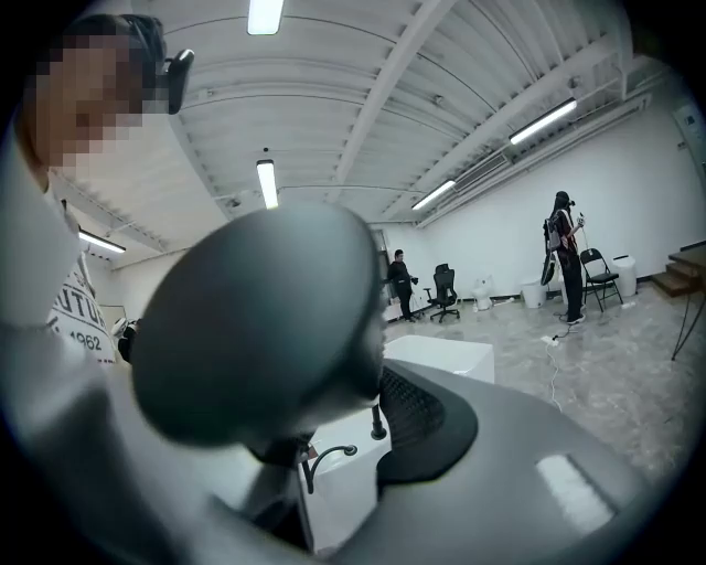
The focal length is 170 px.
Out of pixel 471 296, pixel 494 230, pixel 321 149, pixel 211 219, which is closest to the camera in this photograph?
pixel 321 149

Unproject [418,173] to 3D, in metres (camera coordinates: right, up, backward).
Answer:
(1.139, 1.963, -2.736)

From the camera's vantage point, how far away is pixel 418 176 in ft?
9.20

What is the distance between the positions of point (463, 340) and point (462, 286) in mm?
2383

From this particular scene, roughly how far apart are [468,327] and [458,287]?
1.93m

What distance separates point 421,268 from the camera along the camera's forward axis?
4594mm

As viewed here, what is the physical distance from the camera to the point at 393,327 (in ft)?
12.15

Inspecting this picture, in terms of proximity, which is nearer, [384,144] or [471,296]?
[384,144]

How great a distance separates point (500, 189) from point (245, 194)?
180.97 inches

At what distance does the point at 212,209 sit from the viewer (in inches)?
83.99

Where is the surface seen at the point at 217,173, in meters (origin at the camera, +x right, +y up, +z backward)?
(-1.800, 1.337, -1.544)

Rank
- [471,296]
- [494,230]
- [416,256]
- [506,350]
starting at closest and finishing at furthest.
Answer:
[506,350] < [494,230] < [471,296] < [416,256]

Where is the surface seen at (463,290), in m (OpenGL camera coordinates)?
(2.795, -0.342, -3.963)

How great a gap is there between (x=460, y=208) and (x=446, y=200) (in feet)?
1.36

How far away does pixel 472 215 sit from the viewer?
3.35 m

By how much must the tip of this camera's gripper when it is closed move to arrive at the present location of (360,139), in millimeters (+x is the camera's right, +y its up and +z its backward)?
(30, 1638, -1475)

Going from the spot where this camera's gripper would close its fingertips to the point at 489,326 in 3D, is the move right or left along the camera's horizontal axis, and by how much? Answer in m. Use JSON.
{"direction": "right", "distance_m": 2.086}

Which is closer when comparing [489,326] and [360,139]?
[360,139]

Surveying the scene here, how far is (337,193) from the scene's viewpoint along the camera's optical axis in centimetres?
264.6

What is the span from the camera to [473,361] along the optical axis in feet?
2.30

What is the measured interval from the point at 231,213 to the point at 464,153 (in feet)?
13.41

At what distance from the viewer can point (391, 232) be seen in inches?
177.30

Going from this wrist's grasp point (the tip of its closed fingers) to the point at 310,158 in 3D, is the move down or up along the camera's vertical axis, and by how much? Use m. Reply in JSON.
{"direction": "up", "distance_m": 1.655}

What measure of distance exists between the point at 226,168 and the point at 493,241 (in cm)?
490.5

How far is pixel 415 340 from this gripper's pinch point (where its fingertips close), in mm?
1347

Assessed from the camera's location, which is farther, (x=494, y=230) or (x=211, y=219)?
(x=494, y=230)

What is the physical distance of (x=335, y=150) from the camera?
1.88 meters
